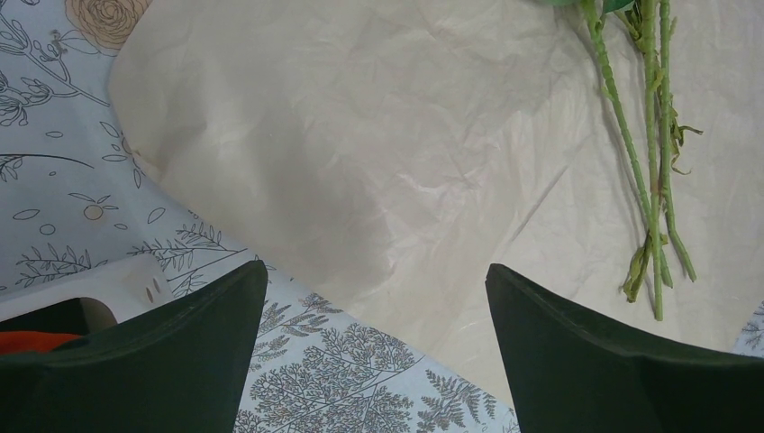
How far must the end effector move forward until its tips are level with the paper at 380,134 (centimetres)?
9.7
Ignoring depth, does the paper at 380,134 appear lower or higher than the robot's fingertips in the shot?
higher
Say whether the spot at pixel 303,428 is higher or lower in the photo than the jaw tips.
lower
